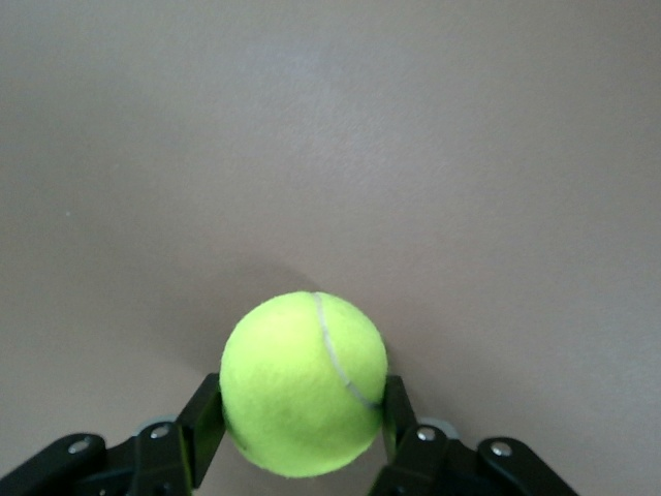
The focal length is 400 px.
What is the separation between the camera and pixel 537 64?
0.573 feet

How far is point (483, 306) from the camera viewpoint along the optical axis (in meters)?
0.177

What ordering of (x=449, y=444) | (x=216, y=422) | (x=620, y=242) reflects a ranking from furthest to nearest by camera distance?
(x=620, y=242) → (x=216, y=422) → (x=449, y=444)

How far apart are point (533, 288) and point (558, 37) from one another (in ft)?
0.364

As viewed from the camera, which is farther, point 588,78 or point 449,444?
point 588,78

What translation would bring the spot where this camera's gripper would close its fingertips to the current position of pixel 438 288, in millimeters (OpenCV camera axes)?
(58, -42, 15)

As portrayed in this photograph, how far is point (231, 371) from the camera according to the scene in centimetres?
13.5

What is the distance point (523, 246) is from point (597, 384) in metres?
0.069

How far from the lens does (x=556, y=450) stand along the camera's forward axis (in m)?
0.175

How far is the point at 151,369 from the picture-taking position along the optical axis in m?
0.187

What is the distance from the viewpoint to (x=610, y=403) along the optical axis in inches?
6.83

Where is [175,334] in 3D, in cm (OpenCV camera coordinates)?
(-7.4, 4.0, 18.7)

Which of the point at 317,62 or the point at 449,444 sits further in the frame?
the point at 317,62

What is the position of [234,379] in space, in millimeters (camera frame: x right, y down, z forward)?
(-33, 43, 133)

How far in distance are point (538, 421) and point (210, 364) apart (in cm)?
15.0

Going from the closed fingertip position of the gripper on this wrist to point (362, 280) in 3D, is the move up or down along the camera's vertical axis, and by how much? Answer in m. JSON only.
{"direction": "up", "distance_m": 0.046}

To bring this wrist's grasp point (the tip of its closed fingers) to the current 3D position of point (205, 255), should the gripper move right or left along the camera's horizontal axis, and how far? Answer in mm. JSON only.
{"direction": "left", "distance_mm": 49}

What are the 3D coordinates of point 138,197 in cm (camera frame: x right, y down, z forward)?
(-9.2, -2.4, 18.8)

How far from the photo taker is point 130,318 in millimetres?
188

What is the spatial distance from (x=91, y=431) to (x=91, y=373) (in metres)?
0.027

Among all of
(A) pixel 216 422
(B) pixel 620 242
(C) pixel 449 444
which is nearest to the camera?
(C) pixel 449 444

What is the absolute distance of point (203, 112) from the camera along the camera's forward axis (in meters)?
0.185

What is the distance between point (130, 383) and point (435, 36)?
213mm

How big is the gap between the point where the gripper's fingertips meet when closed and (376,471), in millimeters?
52

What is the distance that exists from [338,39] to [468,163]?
0.081 metres

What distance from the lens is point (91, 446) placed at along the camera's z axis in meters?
0.105

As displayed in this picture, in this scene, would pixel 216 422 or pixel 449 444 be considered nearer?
pixel 449 444
